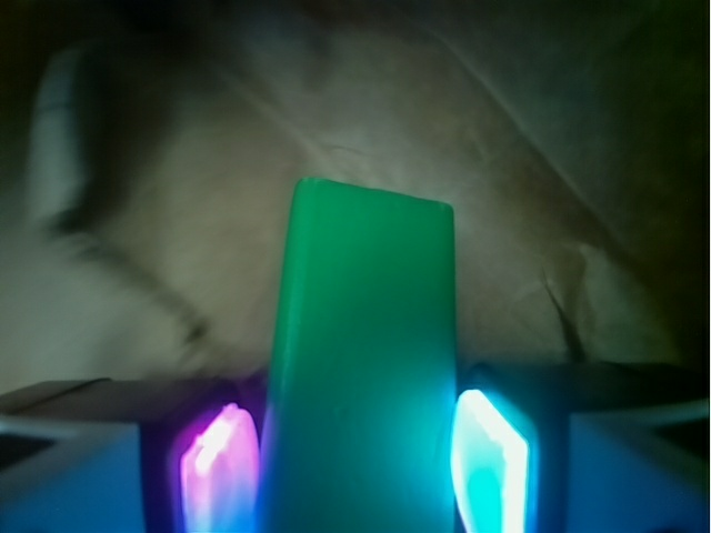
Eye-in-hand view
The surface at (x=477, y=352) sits 8.1 centimetres from the camera.
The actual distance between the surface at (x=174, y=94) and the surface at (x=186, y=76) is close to 0.5 centimetres.
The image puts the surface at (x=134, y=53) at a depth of 7.9 centimetres.
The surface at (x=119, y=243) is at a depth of 7.5 centimetres.
